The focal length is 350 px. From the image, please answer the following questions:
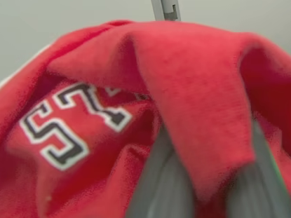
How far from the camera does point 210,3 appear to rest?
0.779m

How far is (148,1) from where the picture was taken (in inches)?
26.71

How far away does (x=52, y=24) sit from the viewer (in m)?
0.584

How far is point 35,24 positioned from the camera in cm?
56.9

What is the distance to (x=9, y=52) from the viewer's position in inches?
22.04

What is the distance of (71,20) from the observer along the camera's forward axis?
599 mm
